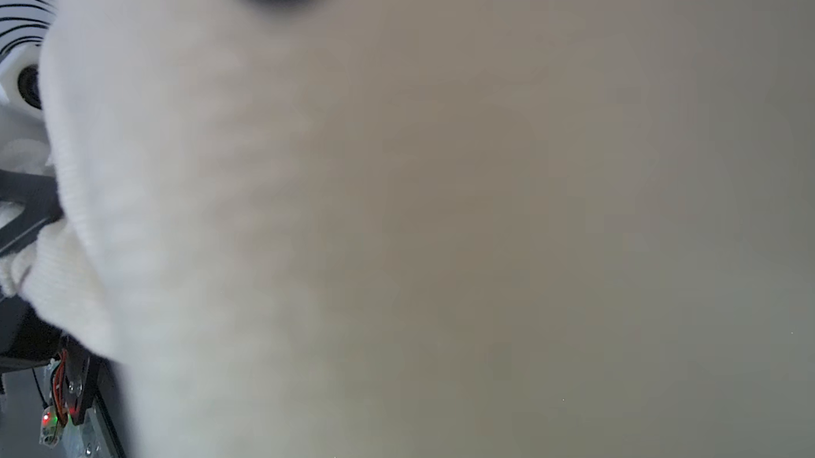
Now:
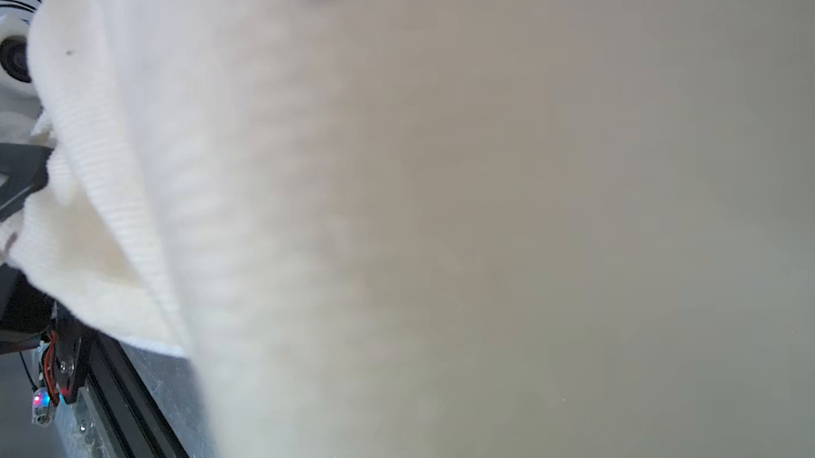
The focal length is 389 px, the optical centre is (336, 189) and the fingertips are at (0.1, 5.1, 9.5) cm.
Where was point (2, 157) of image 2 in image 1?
[18, 187]
